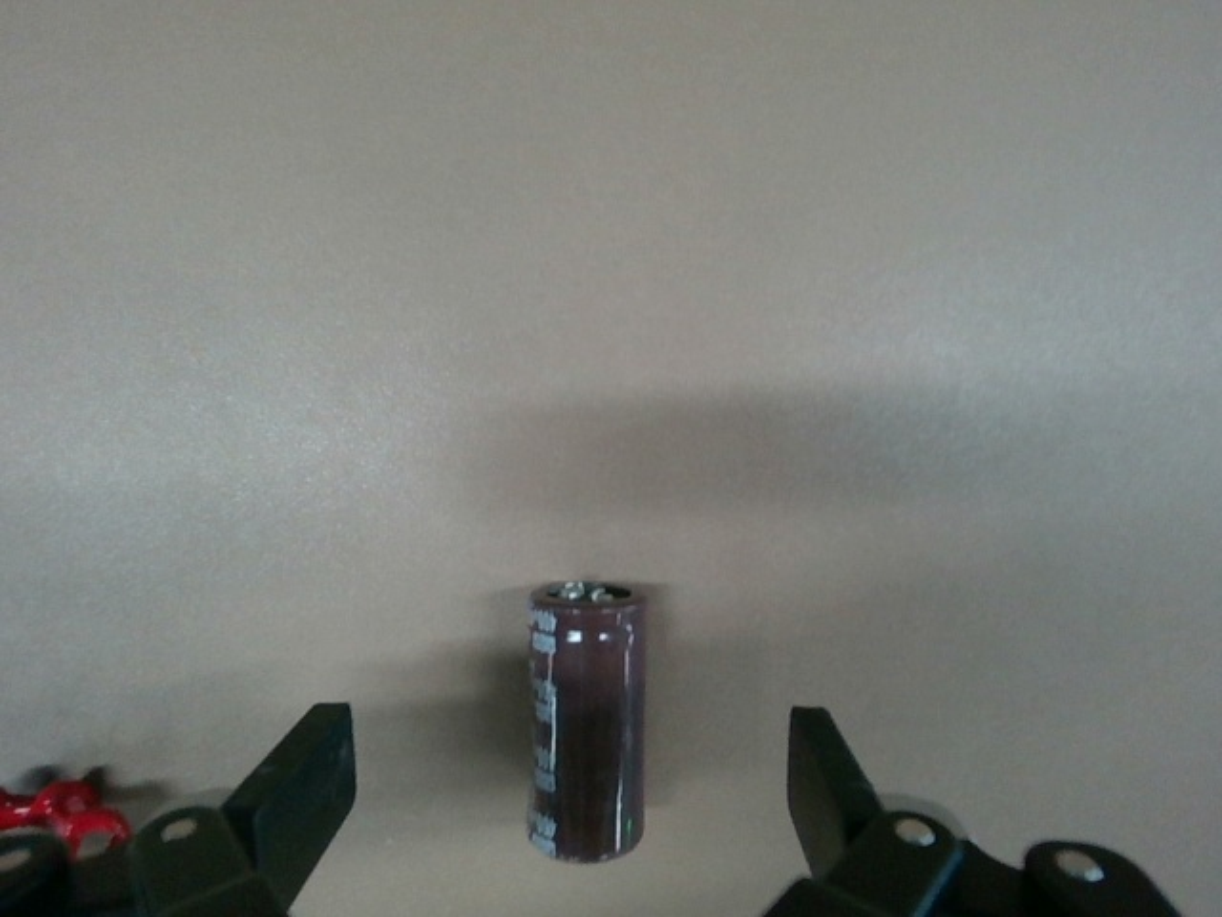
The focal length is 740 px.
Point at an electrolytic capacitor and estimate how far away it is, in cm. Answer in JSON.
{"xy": [587, 625], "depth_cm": 17.1}
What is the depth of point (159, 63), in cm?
18.8
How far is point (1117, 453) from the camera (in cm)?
20.8
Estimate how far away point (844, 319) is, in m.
0.201
